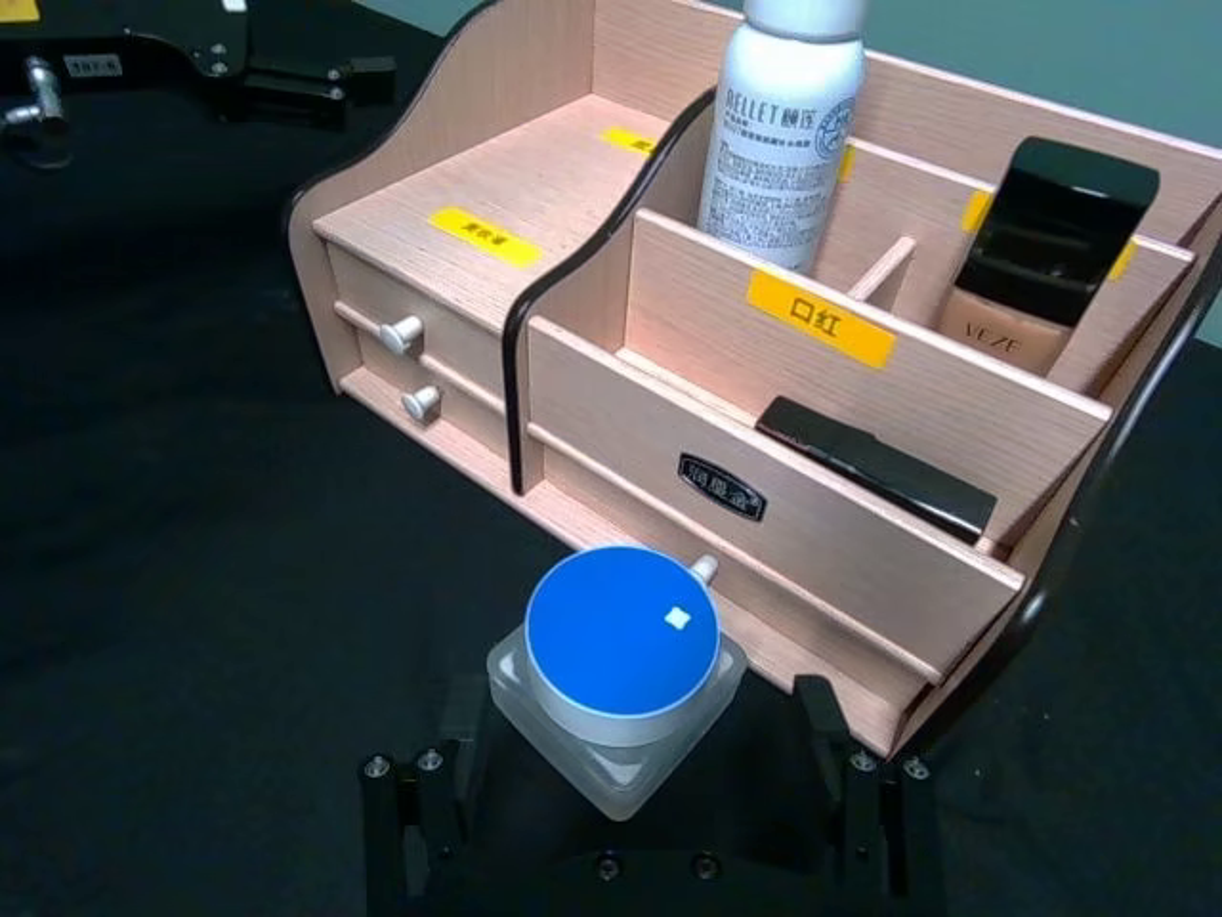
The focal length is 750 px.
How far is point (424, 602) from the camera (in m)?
0.27
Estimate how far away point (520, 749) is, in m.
0.24
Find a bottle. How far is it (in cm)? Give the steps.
Location: (795, 58)
Endpoints: (717, 105), (845, 139)
Span in pixels = sqrt((845 - 717)**2 + (139 - 105)**2) = 132 px
Physical span ~ 4.1 cm
Depth = focal length * physical span / span in pixels = 750 * 4.1 / 132 = 23.3 cm
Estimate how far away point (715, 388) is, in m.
0.28
